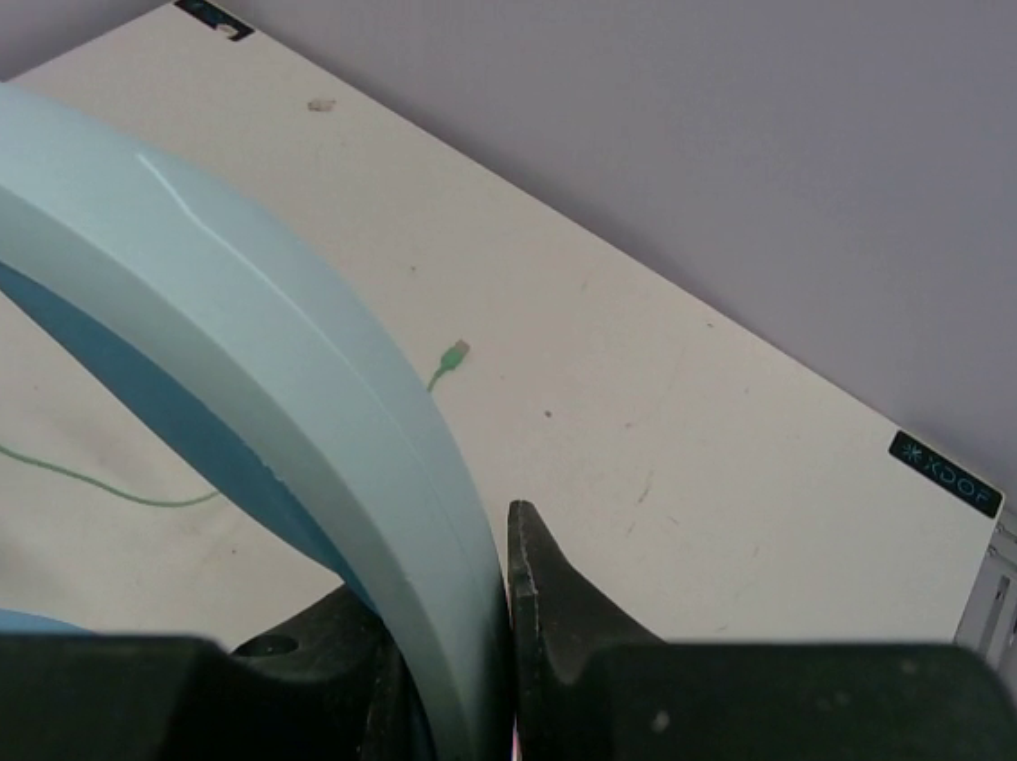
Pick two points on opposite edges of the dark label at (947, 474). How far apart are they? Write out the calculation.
Physical size ≈ 11.3 cm
Endpoints: (894, 440), (1000, 508)
Apparent size = √((1000 - 894)² + (508 - 440)²) = 126 px
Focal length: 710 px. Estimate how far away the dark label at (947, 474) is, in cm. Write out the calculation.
Depth = focal length · physical size / apparent size = 710 · 11.3 / 126 = 63.7 cm
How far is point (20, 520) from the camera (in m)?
0.540
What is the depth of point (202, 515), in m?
0.560
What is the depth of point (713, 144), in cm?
61.3
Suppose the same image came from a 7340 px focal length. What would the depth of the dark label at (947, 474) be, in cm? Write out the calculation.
Depth = focal length · physical size / apparent size = 7340 · 11.3 / 126 = 658.3 cm
